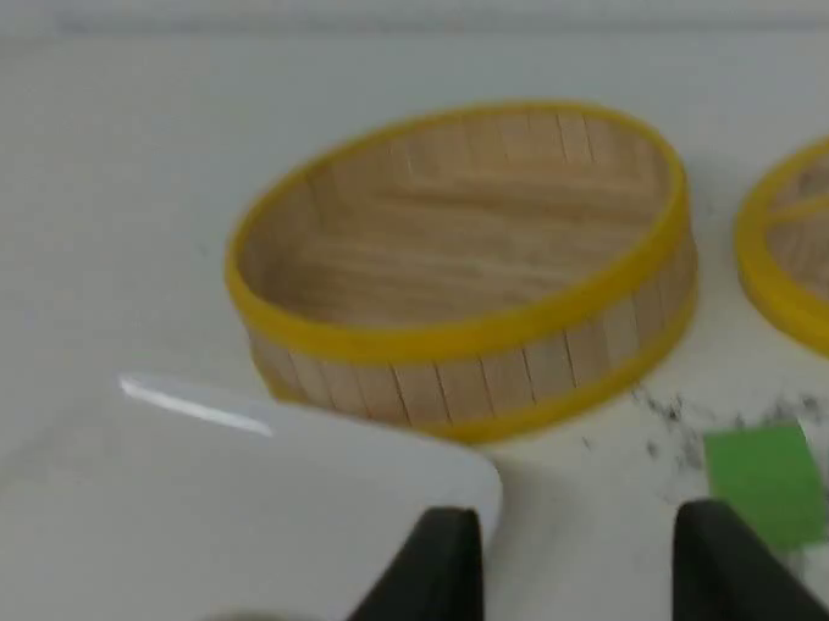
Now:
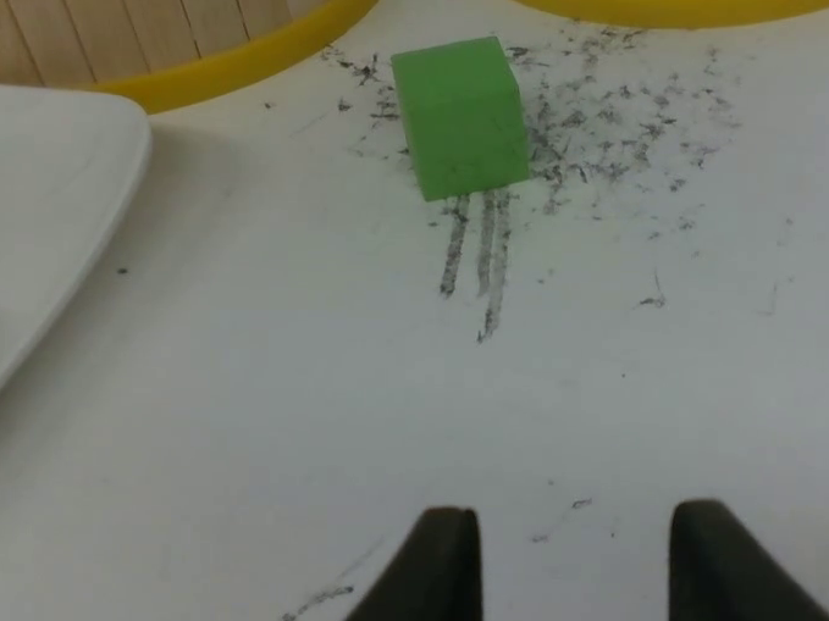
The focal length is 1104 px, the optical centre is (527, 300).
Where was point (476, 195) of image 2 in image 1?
hidden
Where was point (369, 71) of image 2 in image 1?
[675, 415]
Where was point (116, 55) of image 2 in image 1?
[470, 405]
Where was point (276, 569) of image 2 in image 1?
out of view
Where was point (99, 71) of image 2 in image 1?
[455, 416]
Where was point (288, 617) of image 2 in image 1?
out of view
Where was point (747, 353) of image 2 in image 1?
out of view
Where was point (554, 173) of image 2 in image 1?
out of view
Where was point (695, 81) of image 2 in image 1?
out of view
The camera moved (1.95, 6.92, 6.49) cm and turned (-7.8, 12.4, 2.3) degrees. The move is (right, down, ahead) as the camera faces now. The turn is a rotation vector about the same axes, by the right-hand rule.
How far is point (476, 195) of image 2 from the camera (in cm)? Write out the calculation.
Match in image 1: hidden, so can't triangulate
Estimated depth ≈ 35.0 cm
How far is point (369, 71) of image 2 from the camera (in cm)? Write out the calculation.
Match in image 1: (675, 415)
Lens distortion: small
Without the rotation = (675, 415) rotated by (7.8, -12.4, -2.3) degrees = (436, 262)
Parallax in y = 262 - 71 = 191 px
Pixels from centre = 262 - 300 = -38 px
Depth = (focal length · move down - pixels from centre · move ahead) / parallax = (1104 · 6.92 - (-38) · 6.49) / 191 = (7639.68 - (-246.62)) / 191 = 7886.3 / 191 = 41.3 cm
